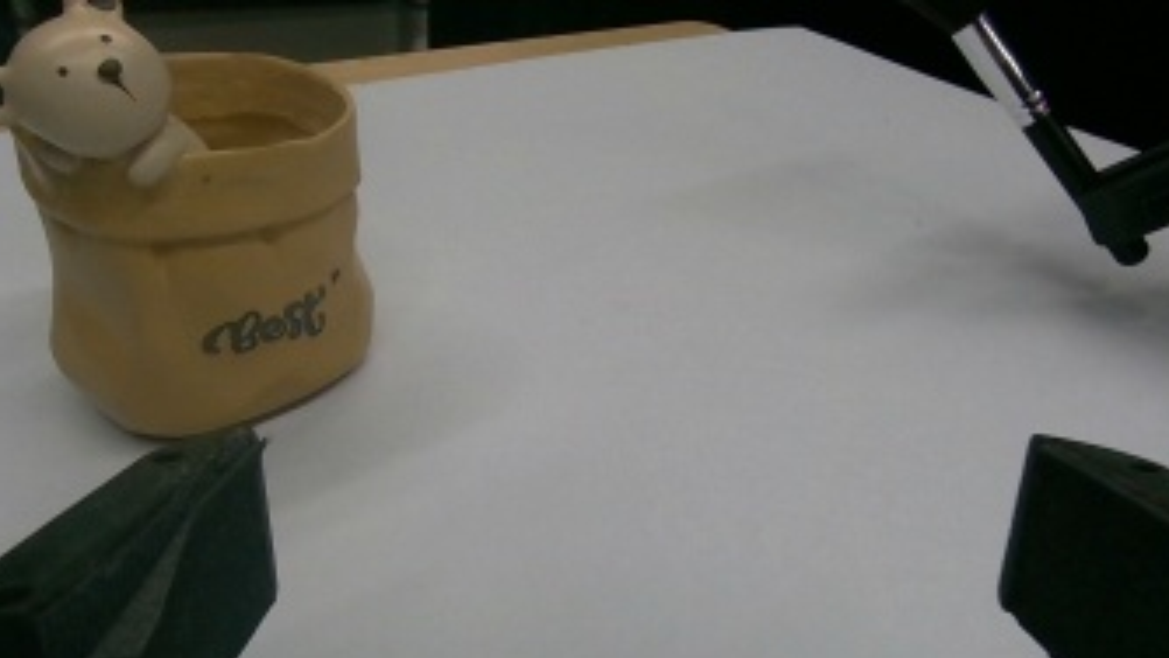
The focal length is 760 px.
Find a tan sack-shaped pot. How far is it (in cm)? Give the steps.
Location: (211, 285)
Opposite edges: (53, 269), (356, 214)
Span in the image = √((356 - 53)² + (269 - 214)²) = 308 px
Physical span ≈ 7.2 cm
Depth = focal length · physical span / span in the image = 760 · 7.2 / 308 = 17.8 cm
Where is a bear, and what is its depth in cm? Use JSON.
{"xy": [82, 85], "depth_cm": 13.9}
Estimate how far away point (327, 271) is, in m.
0.199
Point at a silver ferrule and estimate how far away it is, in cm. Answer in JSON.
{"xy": [995, 64], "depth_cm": 28.8}
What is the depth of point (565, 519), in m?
0.199
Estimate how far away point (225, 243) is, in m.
0.174
